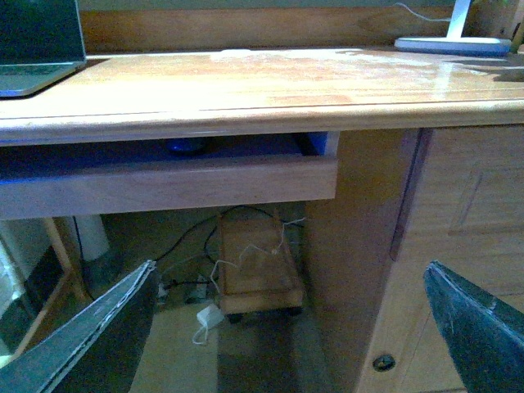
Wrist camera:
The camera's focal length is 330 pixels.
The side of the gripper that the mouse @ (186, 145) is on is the left.
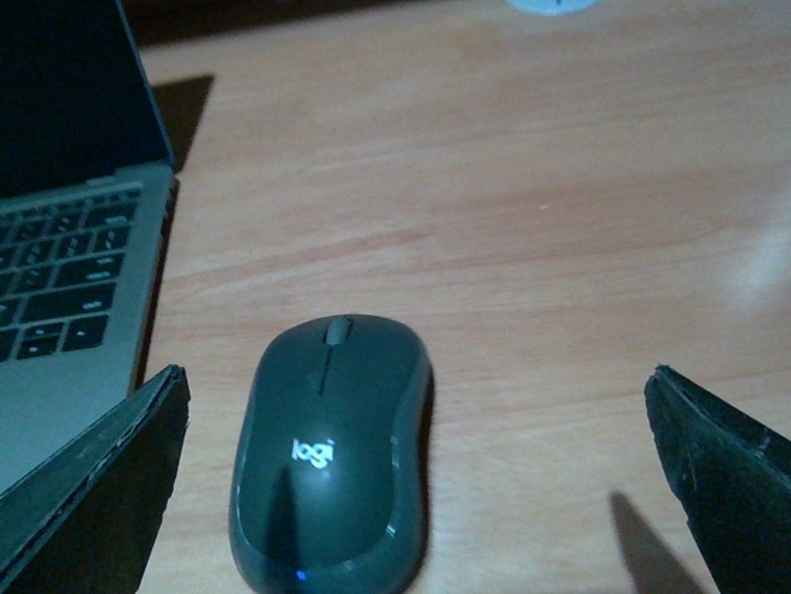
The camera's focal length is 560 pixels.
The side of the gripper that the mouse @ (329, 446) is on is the left.
